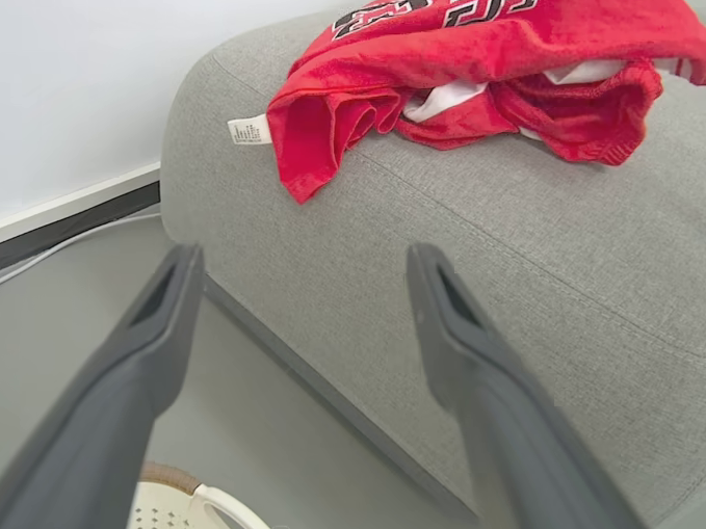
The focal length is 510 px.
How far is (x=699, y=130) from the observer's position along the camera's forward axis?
469 mm

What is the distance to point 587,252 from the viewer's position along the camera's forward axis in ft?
1.117

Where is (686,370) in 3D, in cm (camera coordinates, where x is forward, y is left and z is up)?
(31.4, -18.8, -6.0)

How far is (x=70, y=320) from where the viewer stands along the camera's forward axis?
1.737 feet

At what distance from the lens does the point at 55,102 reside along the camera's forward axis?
495 millimetres

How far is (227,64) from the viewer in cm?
43.5

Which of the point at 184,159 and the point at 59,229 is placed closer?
the point at 184,159

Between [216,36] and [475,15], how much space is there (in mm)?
394

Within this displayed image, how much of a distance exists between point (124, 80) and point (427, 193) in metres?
0.402

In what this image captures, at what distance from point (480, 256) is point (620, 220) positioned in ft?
0.314

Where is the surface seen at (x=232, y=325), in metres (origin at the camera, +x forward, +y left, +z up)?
(0.588, 0.141, -0.072)

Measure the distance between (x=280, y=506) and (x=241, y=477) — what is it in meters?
0.043

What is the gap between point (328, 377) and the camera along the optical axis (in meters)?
0.466

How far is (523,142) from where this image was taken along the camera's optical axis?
15.35 inches

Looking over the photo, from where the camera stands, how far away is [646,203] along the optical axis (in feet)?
1.216

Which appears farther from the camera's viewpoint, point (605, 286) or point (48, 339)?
point (48, 339)

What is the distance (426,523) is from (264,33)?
484 mm

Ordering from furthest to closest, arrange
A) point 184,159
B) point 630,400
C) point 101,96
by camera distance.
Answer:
point 101,96 → point 184,159 → point 630,400

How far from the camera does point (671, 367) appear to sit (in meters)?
0.315

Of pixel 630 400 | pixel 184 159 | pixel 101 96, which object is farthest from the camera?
pixel 101 96

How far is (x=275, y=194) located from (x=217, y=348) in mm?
235

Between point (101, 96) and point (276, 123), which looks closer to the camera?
point (276, 123)

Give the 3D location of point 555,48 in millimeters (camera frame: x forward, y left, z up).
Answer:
(335, -130, 139)
